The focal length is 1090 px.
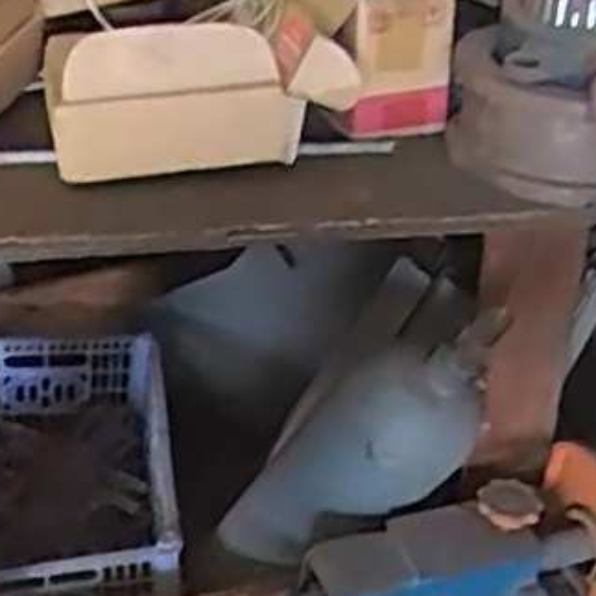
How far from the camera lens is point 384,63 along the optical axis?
1108 mm

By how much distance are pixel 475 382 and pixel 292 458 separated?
22.2cm

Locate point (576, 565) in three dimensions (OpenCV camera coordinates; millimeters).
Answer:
(306, 294, 1174)

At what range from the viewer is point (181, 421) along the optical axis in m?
1.823

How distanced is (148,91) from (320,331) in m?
0.687

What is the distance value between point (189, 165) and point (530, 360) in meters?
0.410

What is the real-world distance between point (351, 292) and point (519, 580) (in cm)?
58.7

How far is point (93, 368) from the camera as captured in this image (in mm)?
1626

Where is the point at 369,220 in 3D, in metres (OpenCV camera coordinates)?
(0.063, -0.067, 0.960)

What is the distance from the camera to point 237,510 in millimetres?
1315

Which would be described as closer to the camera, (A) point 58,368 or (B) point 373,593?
(B) point 373,593

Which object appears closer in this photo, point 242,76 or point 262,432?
point 242,76

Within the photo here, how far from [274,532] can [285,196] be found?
44.3 centimetres

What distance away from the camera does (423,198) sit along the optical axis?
3.175 feet

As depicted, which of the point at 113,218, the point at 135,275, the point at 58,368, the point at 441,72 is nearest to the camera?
the point at 113,218

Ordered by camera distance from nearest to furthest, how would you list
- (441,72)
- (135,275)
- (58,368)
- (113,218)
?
(113,218)
(441,72)
(58,368)
(135,275)

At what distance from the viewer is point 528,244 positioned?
1.008 meters

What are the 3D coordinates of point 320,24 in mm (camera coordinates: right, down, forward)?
(22, -270, 1105)

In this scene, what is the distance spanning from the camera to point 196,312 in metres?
1.806

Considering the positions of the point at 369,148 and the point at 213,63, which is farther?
the point at 369,148

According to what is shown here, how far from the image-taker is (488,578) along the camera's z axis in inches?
42.78

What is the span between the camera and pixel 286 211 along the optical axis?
0.980 metres

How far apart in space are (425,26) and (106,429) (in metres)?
0.820
